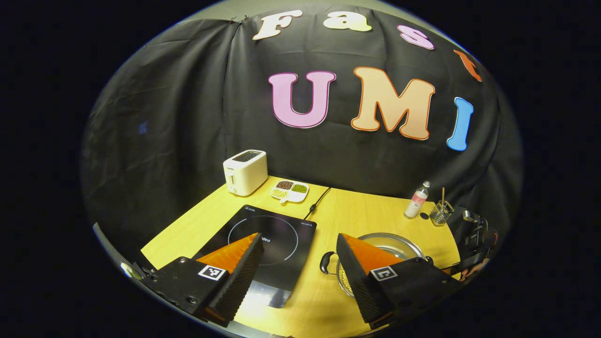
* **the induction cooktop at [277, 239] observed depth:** 382 mm
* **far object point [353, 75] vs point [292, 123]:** point [292, 123]
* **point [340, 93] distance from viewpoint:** 499 mm
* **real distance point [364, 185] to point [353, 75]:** 551 mm
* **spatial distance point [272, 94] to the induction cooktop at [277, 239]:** 658 mm
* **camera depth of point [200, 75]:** 508 mm
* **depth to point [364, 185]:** 658 mm
